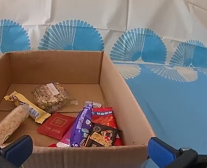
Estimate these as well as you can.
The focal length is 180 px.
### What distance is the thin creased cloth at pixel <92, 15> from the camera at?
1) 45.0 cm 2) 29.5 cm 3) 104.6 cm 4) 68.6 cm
4) 68.6 cm

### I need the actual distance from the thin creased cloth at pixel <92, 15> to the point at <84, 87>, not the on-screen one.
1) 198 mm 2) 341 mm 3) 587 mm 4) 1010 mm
2) 341 mm

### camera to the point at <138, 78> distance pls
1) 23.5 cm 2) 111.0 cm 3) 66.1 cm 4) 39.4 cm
3) 66.1 cm

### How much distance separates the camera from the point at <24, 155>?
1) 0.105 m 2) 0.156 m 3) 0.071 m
1) 0.105 m

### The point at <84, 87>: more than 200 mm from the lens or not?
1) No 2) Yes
2) Yes

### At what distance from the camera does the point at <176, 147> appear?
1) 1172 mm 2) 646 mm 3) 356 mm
3) 356 mm

